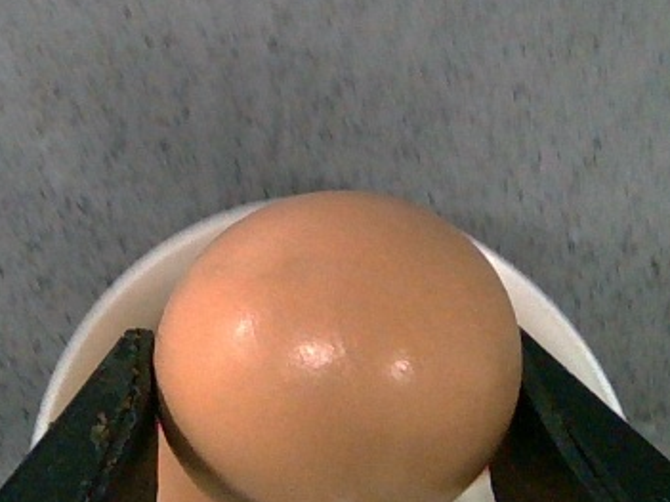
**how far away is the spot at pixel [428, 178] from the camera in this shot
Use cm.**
22.7 cm

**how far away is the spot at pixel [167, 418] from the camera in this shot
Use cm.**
8.9 cm

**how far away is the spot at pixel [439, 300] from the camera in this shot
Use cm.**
8.4 cm

